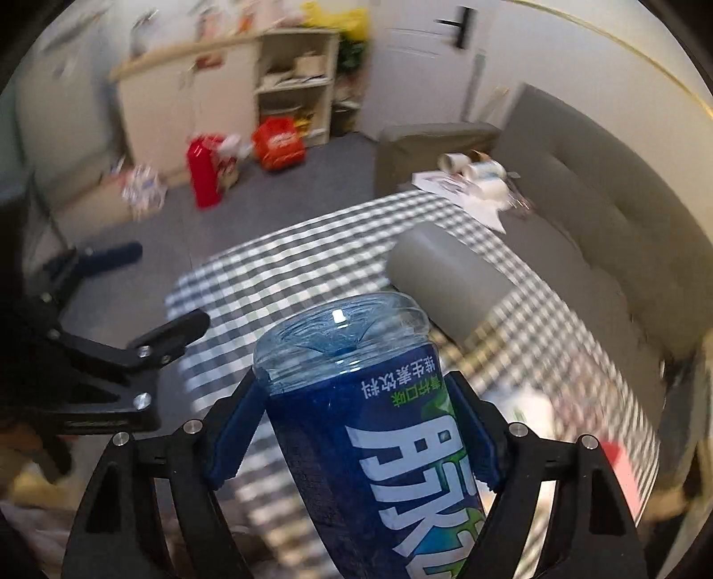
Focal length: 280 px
Question: closer to camera: the spot at (346, 470) or the spot at (257, 371)?
Answer: spot at (346, 470)

Question: What's the as-the-crow-flies distance from the spot at (343, 373) to the spot at (560, 268)? (in metres) Number only.
Answer: 0.844

Question: The spot at (560, 268) further away than the spot at (509, 355)? Yes or no?
Answer: Yes.

Question: Does the spot at (343, 373) sit beyond the 0.1 m mark from the camera? Yes or no?
Answer: No.

Question: Distance from the spot at (257, 371) to the spot at (501, 374)? (in metres) Number only.
Answer: 0.214

Question: Give me the range from the camera to the spot at (415, 254). (in metres) Number only.
Answer: 0.216

Question: Estimate how far from the lens the spot at (501, 374) is. (in metres) Number only.
Answer: 0.220

